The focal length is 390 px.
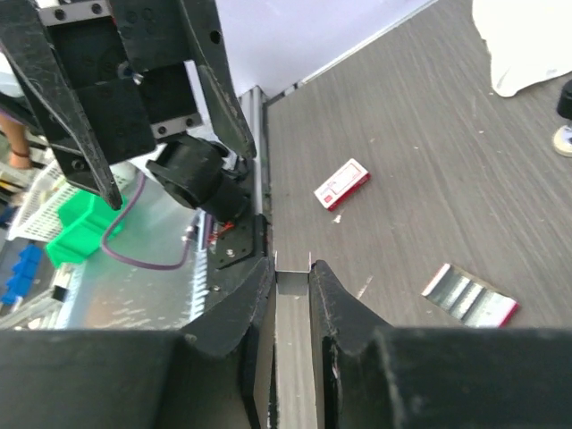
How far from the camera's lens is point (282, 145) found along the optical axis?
630 mm

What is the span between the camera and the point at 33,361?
0.108ft

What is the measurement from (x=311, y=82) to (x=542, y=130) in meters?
0.40

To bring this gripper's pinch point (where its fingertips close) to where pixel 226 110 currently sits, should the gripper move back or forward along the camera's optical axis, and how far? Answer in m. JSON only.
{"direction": "forward", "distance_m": 0.076}

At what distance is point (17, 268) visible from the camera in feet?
10.40

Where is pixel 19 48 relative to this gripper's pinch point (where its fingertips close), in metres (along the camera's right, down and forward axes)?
(-0.135, -0.103, 0.047)

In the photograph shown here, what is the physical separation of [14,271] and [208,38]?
367.5 cm

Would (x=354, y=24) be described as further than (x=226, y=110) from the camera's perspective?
Yes

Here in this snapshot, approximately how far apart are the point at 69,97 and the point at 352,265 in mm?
314

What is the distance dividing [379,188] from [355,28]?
0.39 meters

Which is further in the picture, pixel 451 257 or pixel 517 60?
pixel 517 60

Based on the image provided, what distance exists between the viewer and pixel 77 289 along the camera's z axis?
78.7cm

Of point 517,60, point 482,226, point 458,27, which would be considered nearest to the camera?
point 482,226

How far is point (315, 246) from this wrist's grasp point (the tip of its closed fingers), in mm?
327

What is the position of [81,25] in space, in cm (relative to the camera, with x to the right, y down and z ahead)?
(-11.7, -10.8, 22.4)

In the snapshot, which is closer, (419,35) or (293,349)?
(293,349)

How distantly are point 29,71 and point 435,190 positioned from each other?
1.197 feet

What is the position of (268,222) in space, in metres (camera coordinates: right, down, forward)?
(-0.024, 0.012, 0.559)

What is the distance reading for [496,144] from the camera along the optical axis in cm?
39.7

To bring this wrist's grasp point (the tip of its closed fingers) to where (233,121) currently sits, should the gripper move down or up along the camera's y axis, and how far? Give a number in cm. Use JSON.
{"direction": "up", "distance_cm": 7.3}

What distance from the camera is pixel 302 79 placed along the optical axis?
733 millimetres

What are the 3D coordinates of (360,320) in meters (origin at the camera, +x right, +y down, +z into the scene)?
(0.016, 0.023, 0.084)

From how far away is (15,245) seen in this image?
341.0cm

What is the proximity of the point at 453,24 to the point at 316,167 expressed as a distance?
279mm

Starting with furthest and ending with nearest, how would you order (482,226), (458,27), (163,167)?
(458,27) > (163,167) > (482,226)

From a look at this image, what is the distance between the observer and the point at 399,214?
1.393 feet

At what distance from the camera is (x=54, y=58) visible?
0.666 ft
